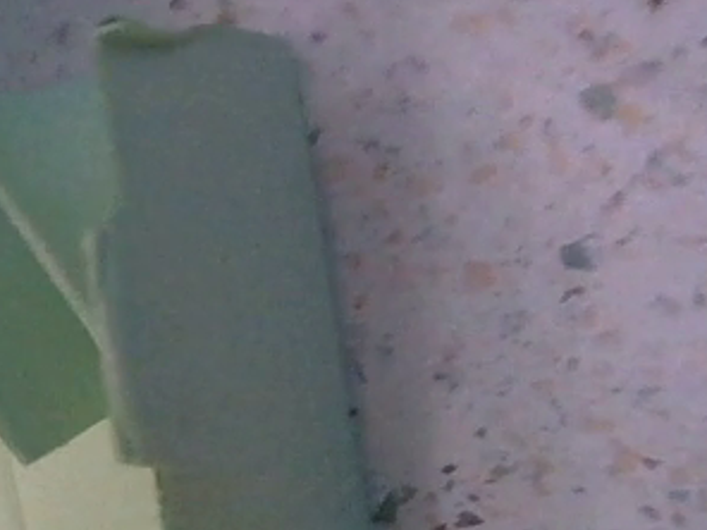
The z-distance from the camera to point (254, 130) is 3.5 inches.
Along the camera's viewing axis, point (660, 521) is 4.4 inches out.
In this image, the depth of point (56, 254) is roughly 4.3 inches.
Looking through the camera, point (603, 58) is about 4.3 inches away.
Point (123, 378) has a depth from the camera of 2.4 inches.
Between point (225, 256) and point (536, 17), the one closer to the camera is point (225, 256).
